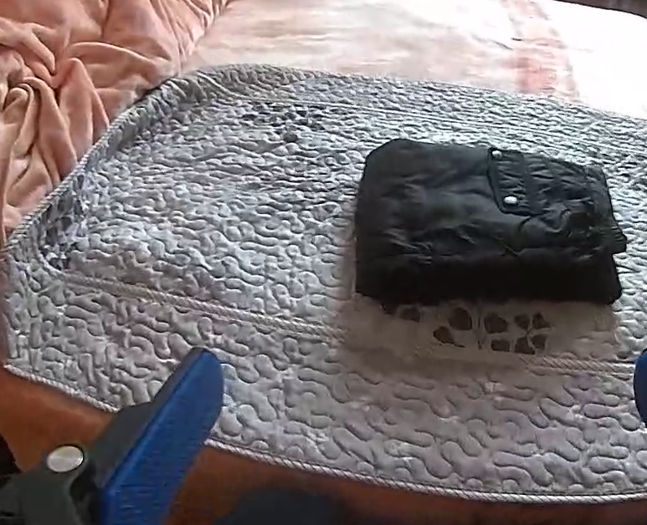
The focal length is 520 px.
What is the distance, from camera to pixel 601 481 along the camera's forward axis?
1.385 ft

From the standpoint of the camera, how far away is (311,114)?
0.877 meters

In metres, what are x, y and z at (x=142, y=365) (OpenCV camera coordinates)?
(-0.204, 0.117, 0.541)

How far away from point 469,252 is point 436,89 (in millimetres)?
538

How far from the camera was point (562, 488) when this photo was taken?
42.6 cm

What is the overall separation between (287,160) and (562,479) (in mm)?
581

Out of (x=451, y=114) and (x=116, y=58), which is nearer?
(x=116, y=58)

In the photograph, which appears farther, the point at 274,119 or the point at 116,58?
the point at 274,119

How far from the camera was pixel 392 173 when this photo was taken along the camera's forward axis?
2.137ft

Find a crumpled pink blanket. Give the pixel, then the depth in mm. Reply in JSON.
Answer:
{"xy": [9, 100], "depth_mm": 603}

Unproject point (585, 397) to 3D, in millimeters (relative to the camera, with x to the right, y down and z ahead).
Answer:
(274, 154, 491)

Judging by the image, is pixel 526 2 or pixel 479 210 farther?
pixel 526 2

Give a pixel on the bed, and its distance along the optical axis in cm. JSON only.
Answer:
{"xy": [428, 26], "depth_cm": 125.8}

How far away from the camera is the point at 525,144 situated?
2.640ft

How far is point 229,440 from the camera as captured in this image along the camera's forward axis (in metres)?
0.485

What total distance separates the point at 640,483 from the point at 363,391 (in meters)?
0.304

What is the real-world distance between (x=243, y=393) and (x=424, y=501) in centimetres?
21.0

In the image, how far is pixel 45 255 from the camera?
62.5 cm

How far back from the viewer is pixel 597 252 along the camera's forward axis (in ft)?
1.777
